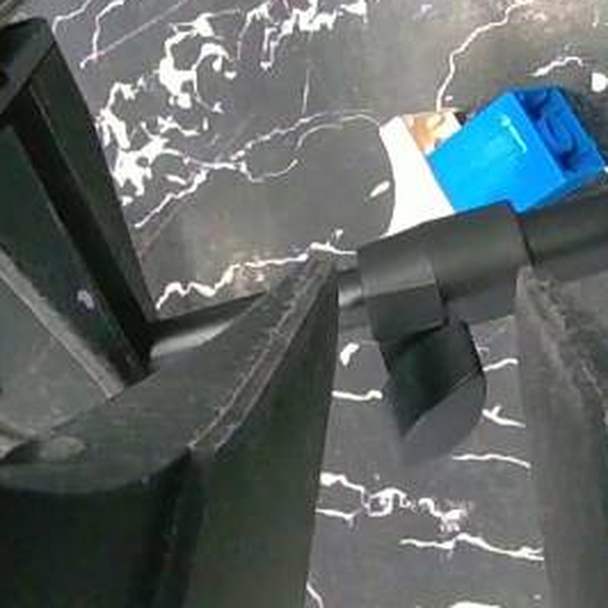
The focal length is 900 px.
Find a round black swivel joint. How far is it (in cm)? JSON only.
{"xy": [435, 392], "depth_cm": 15.6}
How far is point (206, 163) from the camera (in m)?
0.39
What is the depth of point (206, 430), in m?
0.08
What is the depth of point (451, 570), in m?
0.34
